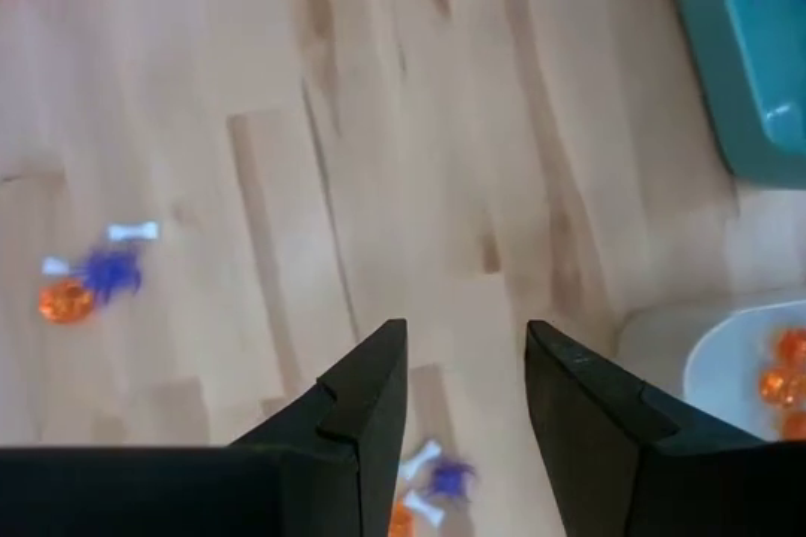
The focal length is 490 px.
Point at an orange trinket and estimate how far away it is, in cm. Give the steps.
Pixel: (66, 300)
Edges: (39, 300), (93, 300)
Size in the image = 93 − 39 = 54 px
True size ≈ 2.8 cm
Depth = focal length × true size ÷ size in the image = 490 × 2.8 ÷ 54 = 25.4 cm
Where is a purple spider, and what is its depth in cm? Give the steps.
Pixel: (451, 475)
Edges: (446, 496), (456, 460)
Size in the image = √((456 − 446)² + (496 − 460)²) = 37 px
True size ≈ 2.1 cm
Depth = focal length × true size ÷ size in the image = 490 × 2.1 ÷ 37 = 27.8 cm
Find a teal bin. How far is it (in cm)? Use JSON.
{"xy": [793, 109], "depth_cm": 27.5}
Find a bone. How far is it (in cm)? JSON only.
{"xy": [430, 452], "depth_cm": 27.1}
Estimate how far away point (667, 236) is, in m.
0.276
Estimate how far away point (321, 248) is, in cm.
26.4
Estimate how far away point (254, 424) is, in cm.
26.5
